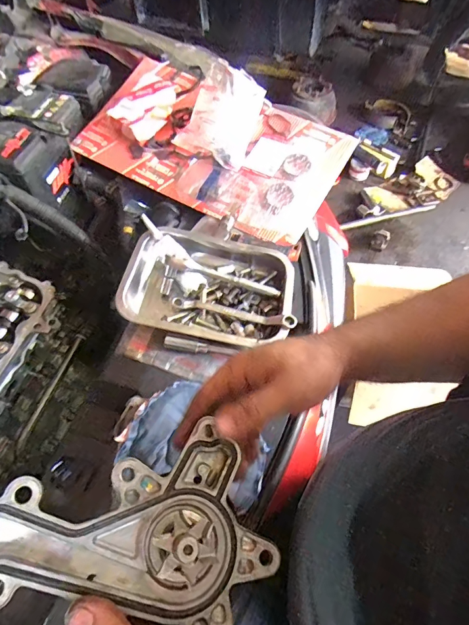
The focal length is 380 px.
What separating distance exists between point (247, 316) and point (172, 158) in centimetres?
40.9

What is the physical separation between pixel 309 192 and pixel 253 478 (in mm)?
521

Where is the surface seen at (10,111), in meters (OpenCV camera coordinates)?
(-0.428, -0.383, 0.720)

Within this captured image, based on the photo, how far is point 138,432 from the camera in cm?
45.1

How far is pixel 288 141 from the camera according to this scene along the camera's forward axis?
0.769 m

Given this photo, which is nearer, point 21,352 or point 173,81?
point 21,352

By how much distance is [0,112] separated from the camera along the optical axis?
713 millimetres

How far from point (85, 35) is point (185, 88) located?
302 mm

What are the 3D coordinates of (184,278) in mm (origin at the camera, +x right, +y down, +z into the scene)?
(-81, -56, 616)

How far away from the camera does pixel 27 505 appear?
23.5cm

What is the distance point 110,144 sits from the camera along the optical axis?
0.802m

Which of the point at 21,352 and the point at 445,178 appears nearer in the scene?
the point at 21,352

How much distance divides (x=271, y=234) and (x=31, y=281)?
0.429 metres

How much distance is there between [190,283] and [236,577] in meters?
0.430

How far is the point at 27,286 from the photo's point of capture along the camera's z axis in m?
0.657

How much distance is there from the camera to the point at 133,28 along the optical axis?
0.916 meters

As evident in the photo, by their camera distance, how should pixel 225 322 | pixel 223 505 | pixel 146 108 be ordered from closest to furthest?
1. pixel 223 505
2. pixel 225 322
3. pixel 146 108

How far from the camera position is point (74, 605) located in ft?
0.715

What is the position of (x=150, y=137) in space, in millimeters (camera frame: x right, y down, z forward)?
(-175, -367, 790)

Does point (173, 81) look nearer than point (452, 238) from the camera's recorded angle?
Yes

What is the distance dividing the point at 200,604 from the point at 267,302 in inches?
16.63

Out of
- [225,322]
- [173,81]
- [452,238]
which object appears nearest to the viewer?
[225,322]

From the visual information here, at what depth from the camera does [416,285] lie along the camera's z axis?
149.9 centimetres
